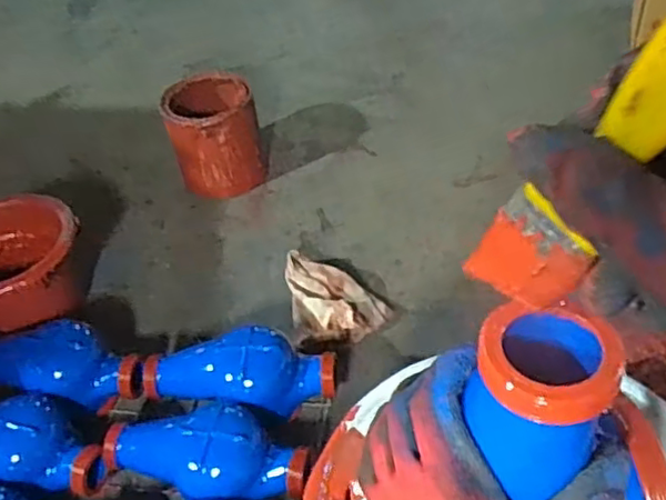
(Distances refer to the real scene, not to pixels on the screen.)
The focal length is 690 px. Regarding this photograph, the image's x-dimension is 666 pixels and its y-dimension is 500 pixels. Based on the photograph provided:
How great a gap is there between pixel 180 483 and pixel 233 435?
0.302 feet

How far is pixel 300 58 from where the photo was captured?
1.621 metres

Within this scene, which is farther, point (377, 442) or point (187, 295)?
point (187, 295)

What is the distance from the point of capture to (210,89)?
132.1cm

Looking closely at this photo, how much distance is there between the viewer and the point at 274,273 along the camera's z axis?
1.130m

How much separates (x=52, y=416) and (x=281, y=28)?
46.82 inches

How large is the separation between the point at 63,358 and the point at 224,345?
0.731 feet

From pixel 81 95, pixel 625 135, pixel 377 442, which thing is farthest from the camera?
pixel 81 95

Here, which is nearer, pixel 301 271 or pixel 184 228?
pixel 301 271

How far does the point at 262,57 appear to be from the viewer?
1.691 m

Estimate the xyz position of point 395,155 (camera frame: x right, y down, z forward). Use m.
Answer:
(0.124, -0.187, 1.354)

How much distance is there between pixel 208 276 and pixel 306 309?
0.232 m

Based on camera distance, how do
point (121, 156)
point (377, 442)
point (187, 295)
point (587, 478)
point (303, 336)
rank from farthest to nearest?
point (121, 156)
point (187, 295)
point (303, 336)
point (377, 442)
point (587, 478)

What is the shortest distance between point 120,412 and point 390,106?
0.795 meters

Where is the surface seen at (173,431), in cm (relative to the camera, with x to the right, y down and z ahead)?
(-19.7, 22.5, 85.3)

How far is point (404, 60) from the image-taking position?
1578 millimetres

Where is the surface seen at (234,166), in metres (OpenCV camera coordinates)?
(-0.178, -0.152, 1.243)

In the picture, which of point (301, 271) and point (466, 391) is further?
point (301, 271)

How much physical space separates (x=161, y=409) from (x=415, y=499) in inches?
29.16

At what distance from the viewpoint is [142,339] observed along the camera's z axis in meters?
1.065

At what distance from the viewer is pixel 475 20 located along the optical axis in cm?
158.0

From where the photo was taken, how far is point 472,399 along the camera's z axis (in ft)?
1.030

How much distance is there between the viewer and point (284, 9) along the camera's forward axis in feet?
5.927
